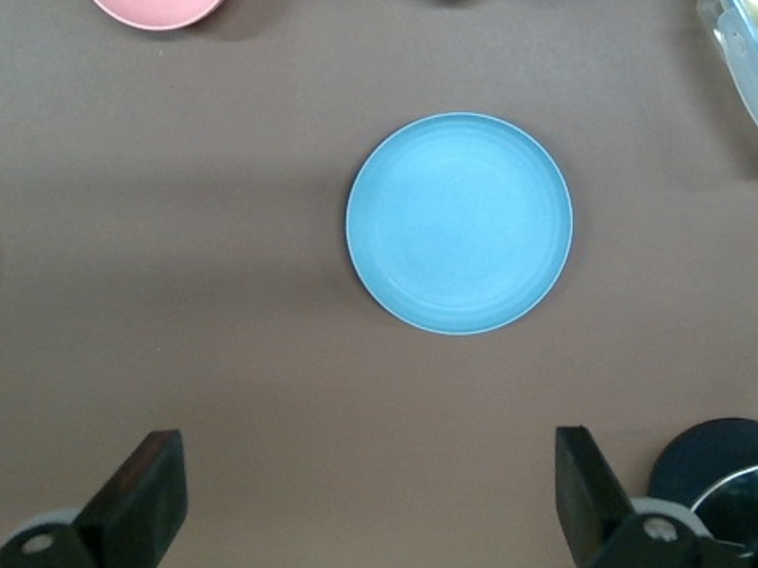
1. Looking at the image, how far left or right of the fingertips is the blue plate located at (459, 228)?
right by 56 mm
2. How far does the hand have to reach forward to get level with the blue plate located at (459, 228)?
416 mm
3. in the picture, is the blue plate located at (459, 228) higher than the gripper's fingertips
yes
